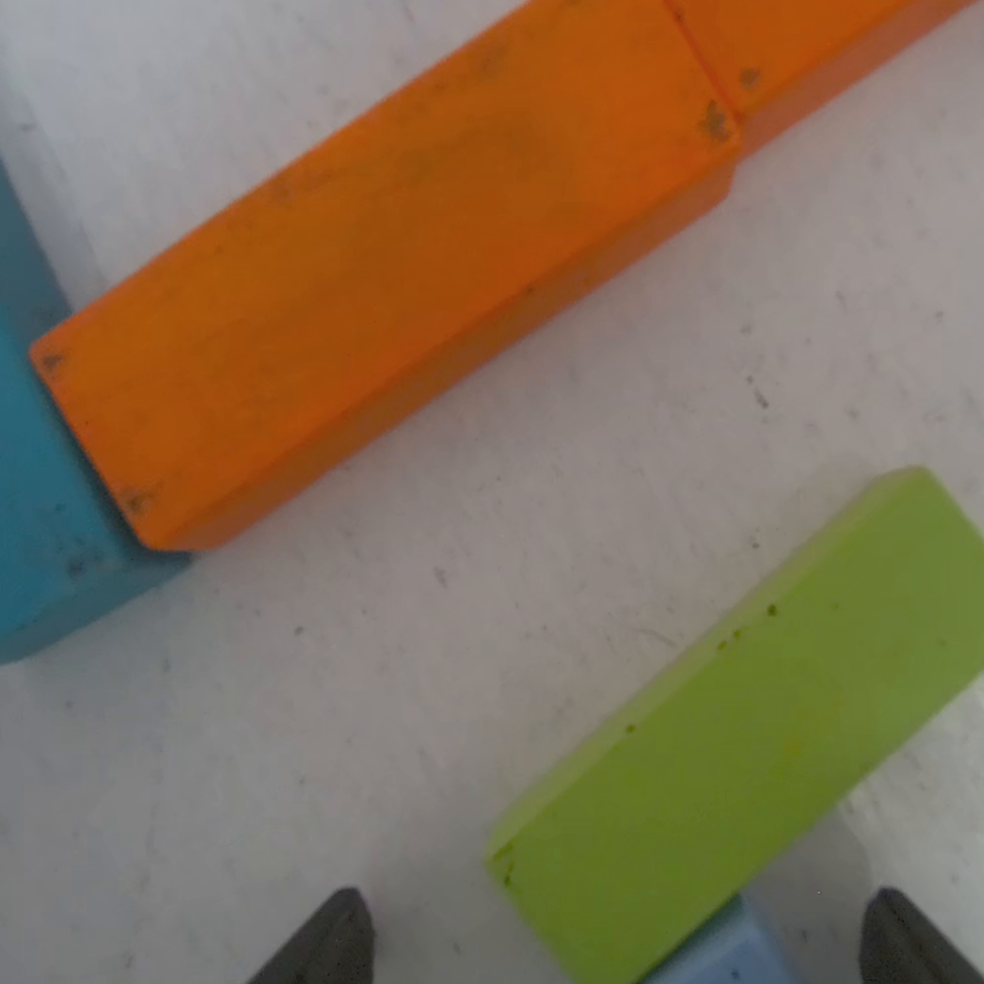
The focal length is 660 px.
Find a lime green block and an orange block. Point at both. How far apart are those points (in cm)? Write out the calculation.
Lime green block: pixel (869, 630), depth ~ 8.4 cm
Orange block: pixel (526, 168), depth ~ 8.3 cm
Difference in the image plane ~ 6.9 cm
Depth difference = 8.4 - 8.3 = 0.1 cm
Straight-line distance = sqrt(difference in the image plane**2 + depth difference**2) = sqrt(6.9**2 + 0.1**2) = 6.9 cm
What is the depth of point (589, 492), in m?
0.09
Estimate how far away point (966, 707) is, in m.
0.09
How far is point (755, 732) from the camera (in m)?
0.08
